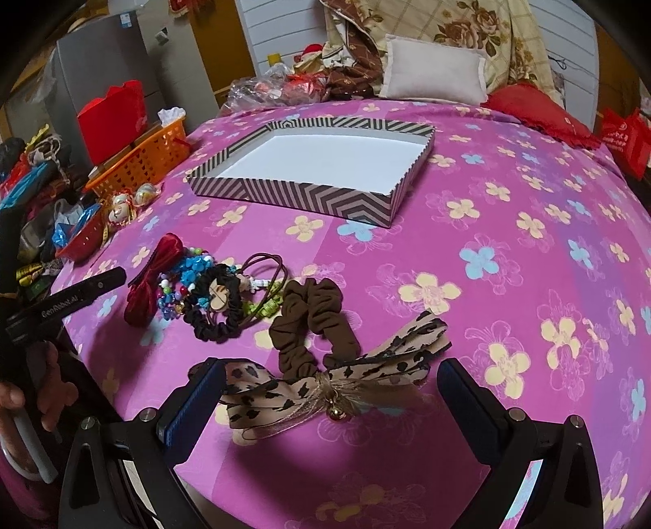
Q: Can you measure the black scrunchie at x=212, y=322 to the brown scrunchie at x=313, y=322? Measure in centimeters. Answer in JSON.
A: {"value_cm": 9.1}
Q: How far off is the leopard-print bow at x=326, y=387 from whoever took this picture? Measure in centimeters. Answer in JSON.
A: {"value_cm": 13.1}
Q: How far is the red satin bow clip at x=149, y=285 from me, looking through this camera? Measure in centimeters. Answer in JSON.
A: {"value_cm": 21.2}
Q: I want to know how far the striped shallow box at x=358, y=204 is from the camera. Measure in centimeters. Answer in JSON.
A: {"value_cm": 21.8}
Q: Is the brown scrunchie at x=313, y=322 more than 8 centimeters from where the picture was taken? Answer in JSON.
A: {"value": true}
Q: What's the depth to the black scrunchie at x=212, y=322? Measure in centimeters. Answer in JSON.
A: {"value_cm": 18.7}
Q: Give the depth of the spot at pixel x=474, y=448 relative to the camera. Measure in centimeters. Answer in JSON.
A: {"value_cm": 6.5}
